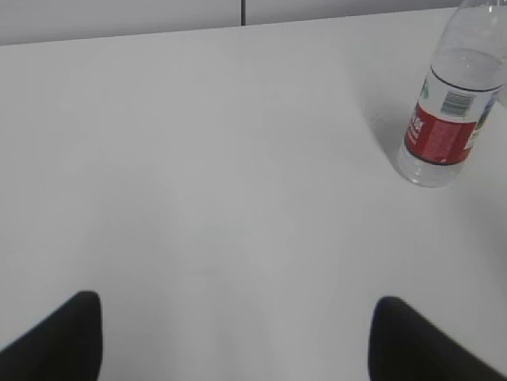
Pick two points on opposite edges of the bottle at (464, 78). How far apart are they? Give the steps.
Real size ≈ 5.9 cm
Opposite edges: (431, 64), (499, 93)
Apparent size = √((499 - 431)² + (93 - 64)²) = 74 px
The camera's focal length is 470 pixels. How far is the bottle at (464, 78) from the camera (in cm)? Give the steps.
Depth = focal length × real size / apparent size = 470 × 5.9 / 74 = 37.5 cm
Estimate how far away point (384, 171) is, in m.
0.486
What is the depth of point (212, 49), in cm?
65.1
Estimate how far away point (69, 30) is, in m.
0.681
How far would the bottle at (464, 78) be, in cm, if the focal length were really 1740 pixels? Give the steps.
Depth = focal length × real size / apparent size = 1740 × 5.9 / 74 = 138.7 cm
